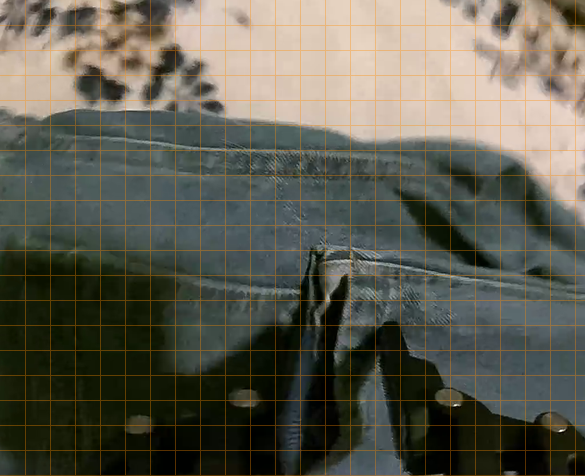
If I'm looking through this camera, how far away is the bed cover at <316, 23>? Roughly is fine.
Around 142 mm.
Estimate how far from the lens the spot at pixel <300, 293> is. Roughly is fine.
Around 114 mm.
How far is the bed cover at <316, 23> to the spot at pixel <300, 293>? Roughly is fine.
Around 122 mm.
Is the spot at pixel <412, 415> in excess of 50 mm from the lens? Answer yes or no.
Yes.
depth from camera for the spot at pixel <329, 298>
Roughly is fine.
Around 113 mm.
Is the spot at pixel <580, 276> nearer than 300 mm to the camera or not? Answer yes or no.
Yes.
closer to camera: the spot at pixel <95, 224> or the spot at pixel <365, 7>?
The spot at pixel <95, 224>.
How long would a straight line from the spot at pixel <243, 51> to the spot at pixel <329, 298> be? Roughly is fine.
Around 107 mm.
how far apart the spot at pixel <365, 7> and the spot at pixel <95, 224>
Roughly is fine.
Around 159 mm.
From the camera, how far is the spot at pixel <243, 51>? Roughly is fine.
Around 133 mm.
